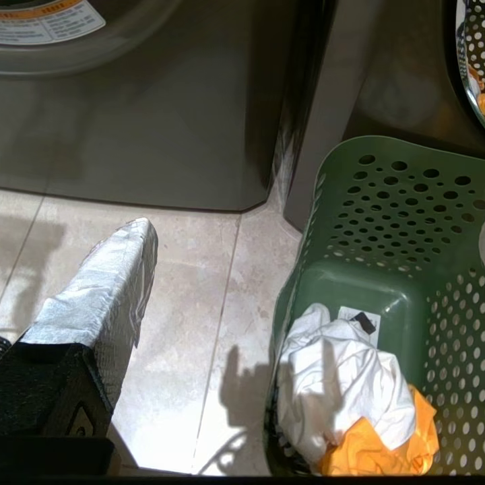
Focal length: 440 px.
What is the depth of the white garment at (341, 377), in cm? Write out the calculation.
True size ≈ 15.6 cm
Edge pixels: (279, 390), (399, 367)
Apparent size = √((399 − 279)² + (390 − 367)²) = 122 px
Depth = focal length × true size / apparent size = 440 × 15.6 / 122 = 56.3 cm
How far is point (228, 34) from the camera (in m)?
0.422
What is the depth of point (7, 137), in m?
0.579
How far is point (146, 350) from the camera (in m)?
0.653
